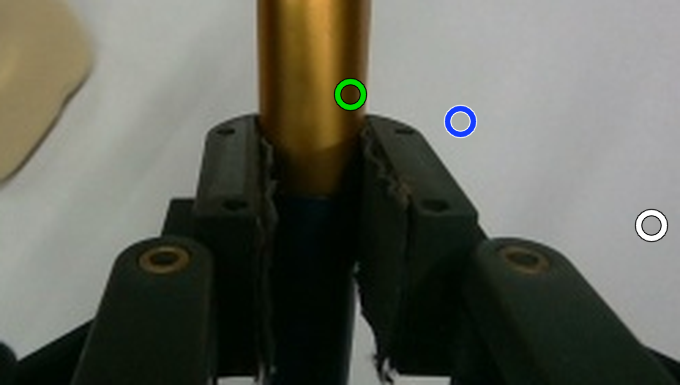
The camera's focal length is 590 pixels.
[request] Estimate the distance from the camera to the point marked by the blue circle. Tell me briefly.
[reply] Depth: 24 cm.
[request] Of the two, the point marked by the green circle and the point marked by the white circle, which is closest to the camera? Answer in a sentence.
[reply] Pretty sure it's the point marked by the green circle.
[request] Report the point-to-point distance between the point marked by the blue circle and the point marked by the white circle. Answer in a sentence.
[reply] It's about 7 cm.
